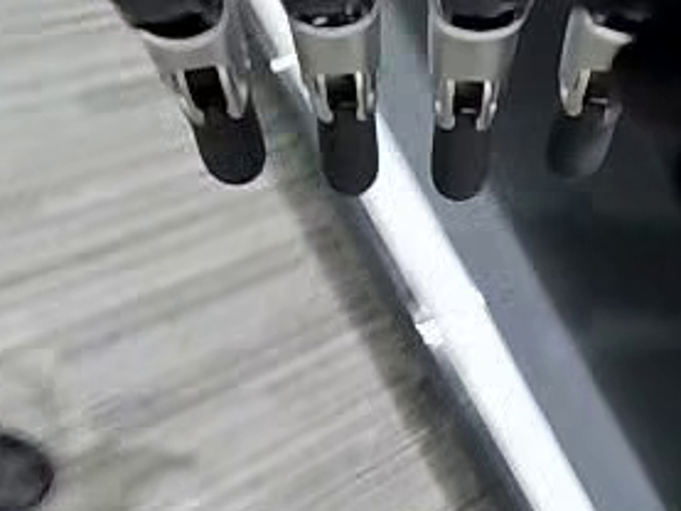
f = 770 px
Q1. Tell me if the point at <591, 345> is nearer to the camera than 30 cm.
[A] No
[B] Yes
A1. [A]

Q2. depth from camera for the point at <133, 158>
[A] 67.9 cm
[B] 45.1 cm
A2. [A]

Q3. Taking depth into account, what's the distance between the point at <126, 310> and the point at <212, 183>?
[A] 22.7 cm
[B] 7.8 cm
[C] 13.3 cm
[D] 38.8 cm
A3. [C]

Q4. the point at <593, 458> vs the point at <212, 183>, which is further away
[A] the point at <593, 458>
[B] the point at <212, 183>
A4. [B]

Q5. What is the depth value of the point at <3, 440>?
[A] 31.3 cm
[B] 57.0 cm
A5. [B]

Q6. how far apart the point at <591, 345> and the point at <133, 158>
[A] 40.1 cm
[B] 26.1 cm
A6. [A]

Q7. the point at <126, 310> further than 40 cm from cam
[A] Yes
[B] No
A7. [A]

